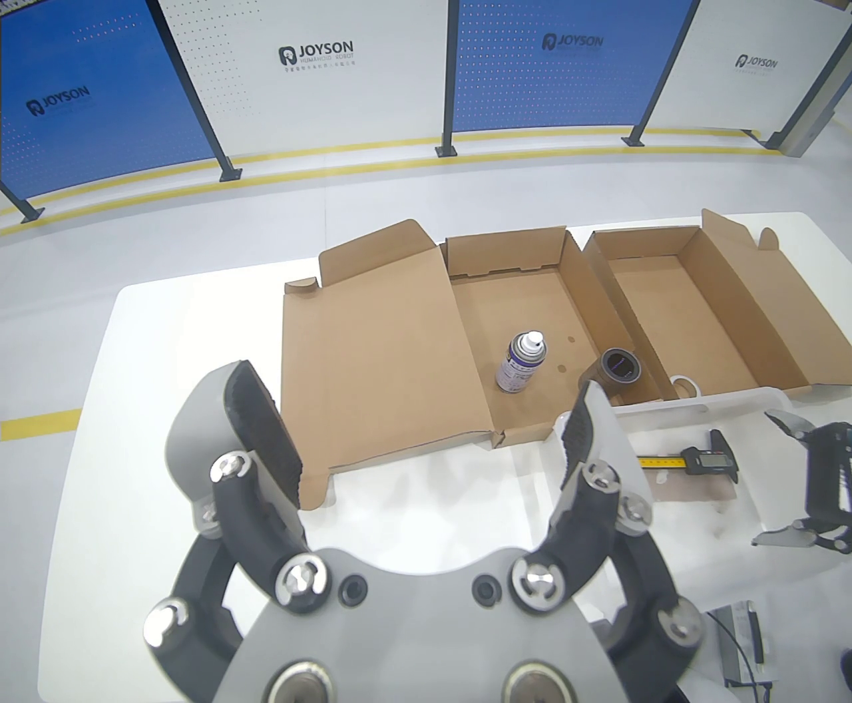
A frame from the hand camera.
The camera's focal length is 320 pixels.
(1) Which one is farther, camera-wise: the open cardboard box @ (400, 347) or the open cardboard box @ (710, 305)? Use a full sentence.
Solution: Ranking the open cardboard box @ (400, 347) and the open cardboard box @ (710, 305) by depth, the farther comes out as the open cardboard box @ (710, 305).
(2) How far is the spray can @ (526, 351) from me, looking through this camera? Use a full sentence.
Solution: The image puts the spray can @ (526, 351) at a depth of 367mm.
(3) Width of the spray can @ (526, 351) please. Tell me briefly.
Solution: In reality, the spray can @ (526, 351) is 39mm wide.
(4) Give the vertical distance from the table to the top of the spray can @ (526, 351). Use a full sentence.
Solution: Measured up from the table, the highest point of the spray can @ (526, 351) is at 114mm.
